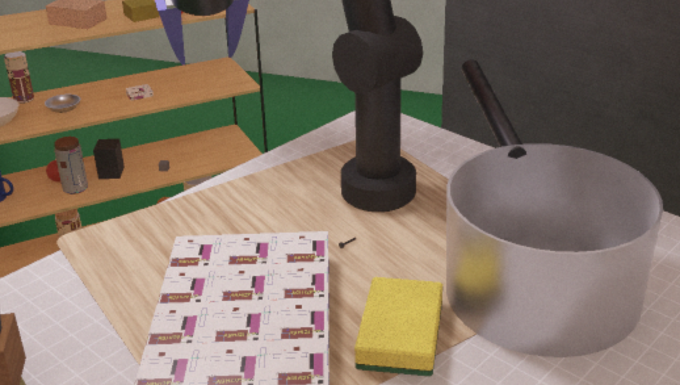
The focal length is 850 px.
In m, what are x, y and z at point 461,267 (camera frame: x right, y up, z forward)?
(0.112, -0.069, 0.786)

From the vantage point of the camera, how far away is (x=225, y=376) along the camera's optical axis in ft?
2.354

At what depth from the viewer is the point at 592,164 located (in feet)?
2.834

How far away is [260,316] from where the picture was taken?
783 millimetres

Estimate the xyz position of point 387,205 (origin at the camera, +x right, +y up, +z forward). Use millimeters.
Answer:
(55, -15, 980)

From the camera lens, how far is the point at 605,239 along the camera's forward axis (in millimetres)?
885

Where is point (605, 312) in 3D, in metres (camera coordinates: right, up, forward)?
(0.235, -0.106, 0.747)

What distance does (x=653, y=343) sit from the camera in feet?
2.562

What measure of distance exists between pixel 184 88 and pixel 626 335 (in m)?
1.838

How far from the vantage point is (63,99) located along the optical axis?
2353 millimetres

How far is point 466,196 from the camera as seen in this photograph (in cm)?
86.9

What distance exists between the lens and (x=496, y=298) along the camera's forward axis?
0.760 meters

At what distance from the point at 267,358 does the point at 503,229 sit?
0.319 m

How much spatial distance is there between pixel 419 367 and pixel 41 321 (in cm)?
36.7

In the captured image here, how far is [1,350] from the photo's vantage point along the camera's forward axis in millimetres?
692
